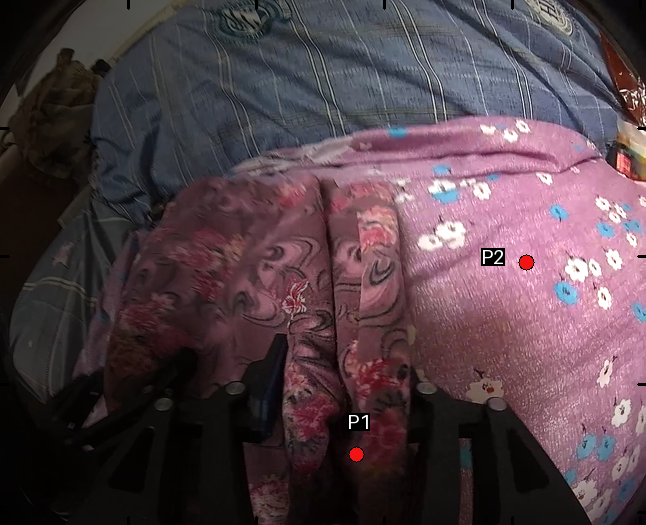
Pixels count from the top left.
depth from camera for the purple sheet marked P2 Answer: 140 mm.
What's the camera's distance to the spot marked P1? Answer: The spot marked P1 sits about 72 mm away.
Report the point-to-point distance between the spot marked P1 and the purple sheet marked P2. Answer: About 169 mm, straight-line.
